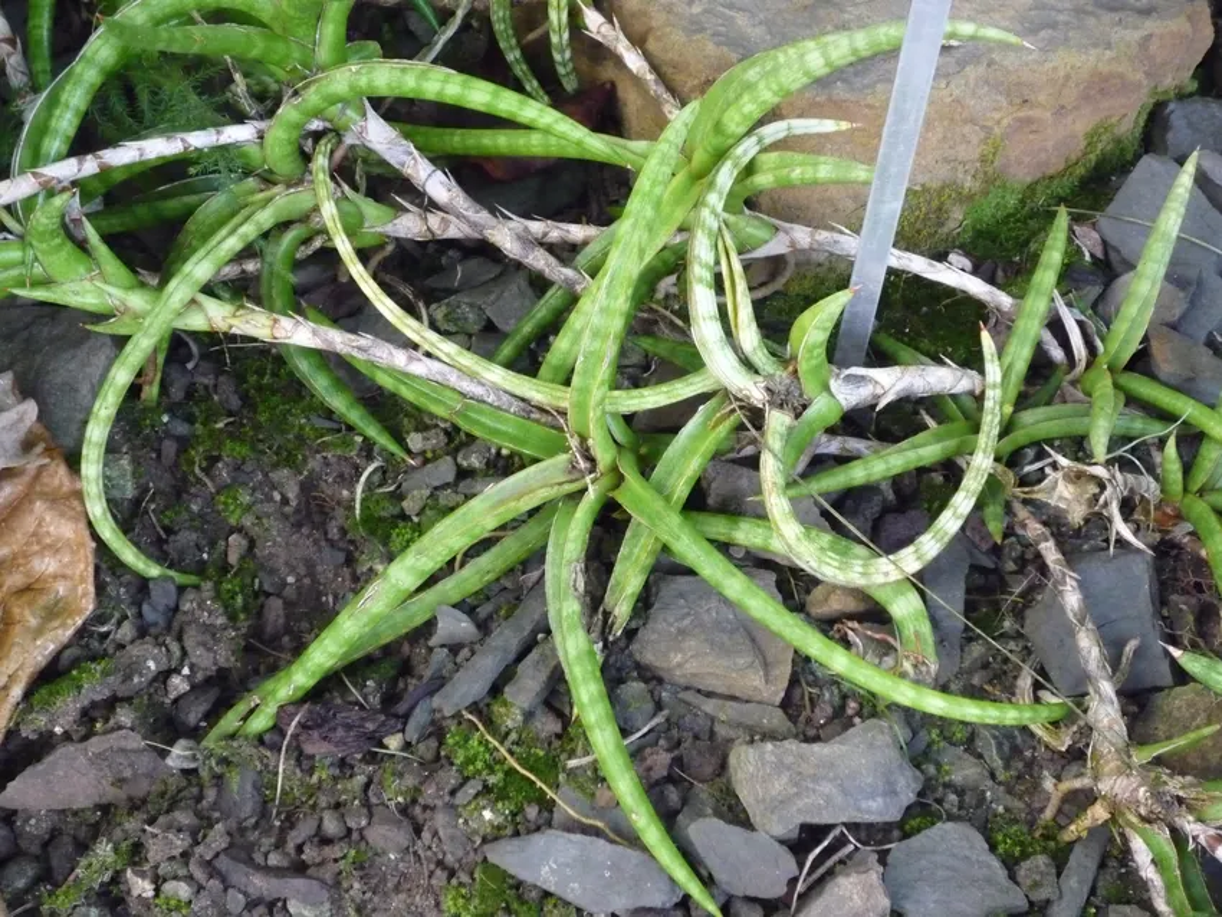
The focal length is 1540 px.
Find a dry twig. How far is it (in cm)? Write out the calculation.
Location: (460, 201)
Edge pixels: (357, 124), (581, 291)
Size in the image = sqrt((581 - 357)^2 + (291 - 124)^2) = 279 px
Real size ≈ 11.9 cm
Depth = focal length * real size / size in the image = 1540 * 11.9 / 279 = 65.7 cm
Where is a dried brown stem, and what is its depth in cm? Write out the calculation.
Location: (340, 344)
Edge pixels: (120, 309), (555, 421)
Size in the image = sqrt((555 - 120)^2 + (421 - 309)^2) = 449 px
Real size ≈ 18.0 cm
Depth = focal length * real size / size in the image = 1540 * 18.0 / 449 = 61.7 cm
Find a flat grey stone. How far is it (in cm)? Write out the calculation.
Location: (825, 779)
Edge pixels: (733, 786), (919, 773)
Size in the image = sqrt((919 - 733)^2 + (786 - 773)^2) = 186 px
Real size ≈ 7.3 cm
Depth = focal length * real size / size in the image = 1540 * 7.3 / 186 = 60.4 cm
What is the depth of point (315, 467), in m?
0.693
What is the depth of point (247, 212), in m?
0.636
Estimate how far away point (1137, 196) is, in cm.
71.6
